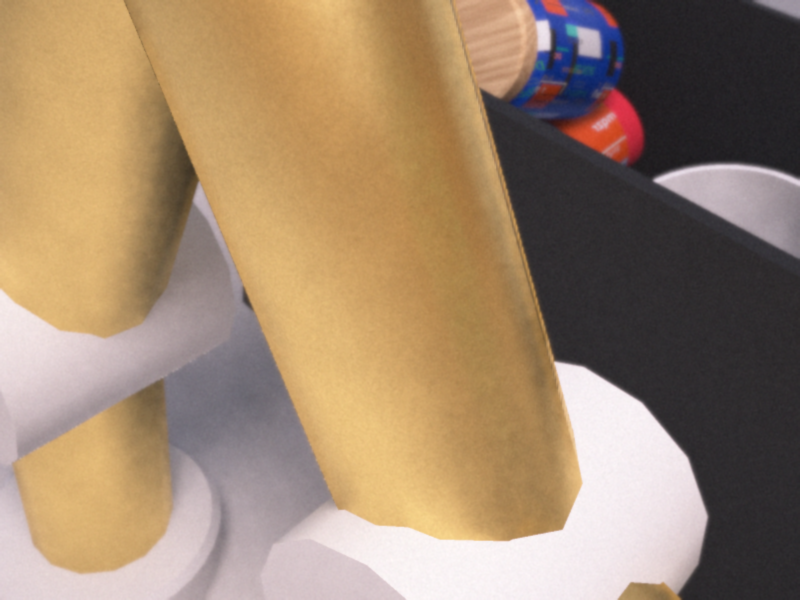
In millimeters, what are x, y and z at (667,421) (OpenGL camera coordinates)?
(109, -50, -336)

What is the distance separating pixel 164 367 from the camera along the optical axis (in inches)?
11.79

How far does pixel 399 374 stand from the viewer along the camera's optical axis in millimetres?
163

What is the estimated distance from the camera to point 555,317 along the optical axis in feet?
1.177

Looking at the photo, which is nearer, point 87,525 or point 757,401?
point 757,401

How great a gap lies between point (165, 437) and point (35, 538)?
7.3 cm

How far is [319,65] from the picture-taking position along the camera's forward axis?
141mm

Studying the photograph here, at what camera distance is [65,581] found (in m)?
0.353

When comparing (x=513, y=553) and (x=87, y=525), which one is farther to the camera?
(x=87, y=525)

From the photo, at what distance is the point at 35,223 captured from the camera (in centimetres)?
22.0

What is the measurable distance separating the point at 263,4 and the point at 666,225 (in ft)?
0.674

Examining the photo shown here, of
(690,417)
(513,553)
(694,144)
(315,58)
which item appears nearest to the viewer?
(315,58)

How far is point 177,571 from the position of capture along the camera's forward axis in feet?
1.193

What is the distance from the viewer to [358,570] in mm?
174

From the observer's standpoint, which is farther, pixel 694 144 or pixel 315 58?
pixel 694 144

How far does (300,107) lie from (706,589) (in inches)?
12.00

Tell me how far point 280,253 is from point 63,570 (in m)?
0.267

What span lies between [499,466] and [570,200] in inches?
7.01

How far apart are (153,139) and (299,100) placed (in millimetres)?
72

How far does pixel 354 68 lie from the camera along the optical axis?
0.464ft

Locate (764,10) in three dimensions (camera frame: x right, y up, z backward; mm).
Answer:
(216, 171, -488)

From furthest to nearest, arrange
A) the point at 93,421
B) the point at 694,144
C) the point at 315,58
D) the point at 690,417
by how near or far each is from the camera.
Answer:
1. the point at 694,144
2. the point at 690,417
3. the point at 93,421
4. the point at 315,58

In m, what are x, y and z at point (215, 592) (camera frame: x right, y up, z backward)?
(-0.089, -0.141, -0.396)
